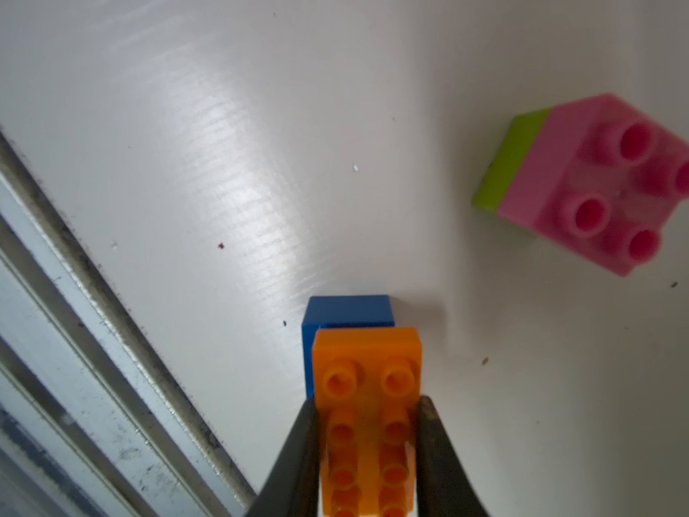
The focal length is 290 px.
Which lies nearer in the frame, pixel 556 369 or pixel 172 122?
pixel 172 122

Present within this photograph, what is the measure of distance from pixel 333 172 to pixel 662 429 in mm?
217

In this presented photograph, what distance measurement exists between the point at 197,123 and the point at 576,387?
19.7 centimetres

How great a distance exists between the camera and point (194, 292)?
4.61 inches

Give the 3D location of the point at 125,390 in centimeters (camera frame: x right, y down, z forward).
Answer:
(-9.1, 5.1, 12.7)

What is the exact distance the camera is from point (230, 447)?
0.14 metres

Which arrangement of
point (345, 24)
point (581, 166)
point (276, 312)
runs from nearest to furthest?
point (581, 166)
point (345, 24)
point (276, 312)

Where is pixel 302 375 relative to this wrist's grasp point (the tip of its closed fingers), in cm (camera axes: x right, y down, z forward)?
(-2.5, -0.2, 3.4)

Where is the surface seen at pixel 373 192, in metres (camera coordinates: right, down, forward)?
(0.011, -0.023, 0.107)

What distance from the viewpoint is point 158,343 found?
4.85 inches

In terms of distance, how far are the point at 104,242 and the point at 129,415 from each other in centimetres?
7.1

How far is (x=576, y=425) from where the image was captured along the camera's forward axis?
0.14 metres

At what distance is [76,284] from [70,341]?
0.081 feet

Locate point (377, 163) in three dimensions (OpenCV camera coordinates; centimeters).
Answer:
(1.3, -3.2, 10.4)

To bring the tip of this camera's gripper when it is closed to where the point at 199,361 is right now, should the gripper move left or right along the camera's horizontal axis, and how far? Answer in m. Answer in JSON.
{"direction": "left", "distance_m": 0.067}

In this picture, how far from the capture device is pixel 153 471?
0.14 metres

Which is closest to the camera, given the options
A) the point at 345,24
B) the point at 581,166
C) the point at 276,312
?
the point at 581,166

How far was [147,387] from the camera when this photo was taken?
12.7cm

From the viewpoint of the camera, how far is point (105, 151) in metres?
0.10

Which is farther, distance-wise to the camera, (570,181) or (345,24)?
(345,24)

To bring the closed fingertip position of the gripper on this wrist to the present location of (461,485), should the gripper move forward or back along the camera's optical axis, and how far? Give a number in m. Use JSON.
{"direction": "back", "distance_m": 0.032}

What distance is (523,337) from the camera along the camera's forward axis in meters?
0.13

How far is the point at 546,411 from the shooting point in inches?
5.55

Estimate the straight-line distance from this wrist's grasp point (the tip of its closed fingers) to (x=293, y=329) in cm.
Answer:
4.5

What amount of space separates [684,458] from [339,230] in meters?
0.23

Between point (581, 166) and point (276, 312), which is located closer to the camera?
point (581, 166)

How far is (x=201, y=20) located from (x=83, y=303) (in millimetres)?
102
